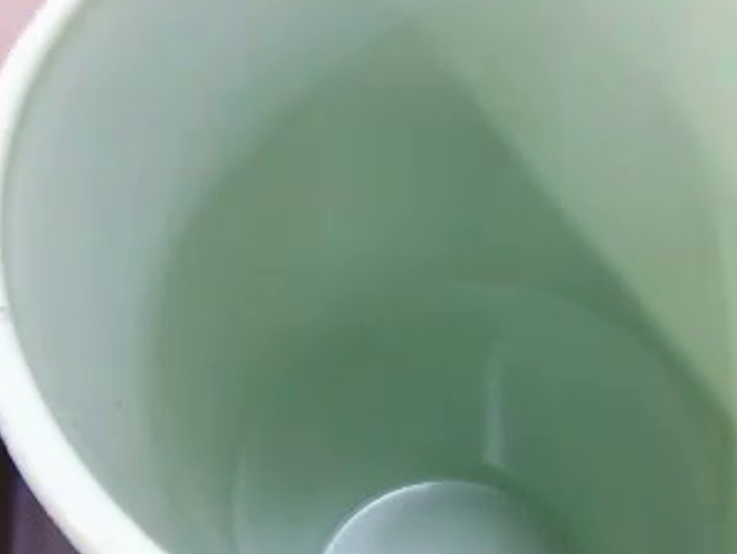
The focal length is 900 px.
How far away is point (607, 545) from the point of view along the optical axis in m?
0.173

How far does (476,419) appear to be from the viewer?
185mm

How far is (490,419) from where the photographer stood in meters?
0.184

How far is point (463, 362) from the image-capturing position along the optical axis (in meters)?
0.175

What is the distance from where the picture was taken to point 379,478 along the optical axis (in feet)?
0.631

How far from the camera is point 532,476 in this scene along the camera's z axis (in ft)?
0.616

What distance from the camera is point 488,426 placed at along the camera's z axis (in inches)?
7.30

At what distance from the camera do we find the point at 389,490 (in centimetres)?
19.5

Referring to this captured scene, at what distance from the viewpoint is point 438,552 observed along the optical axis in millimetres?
189
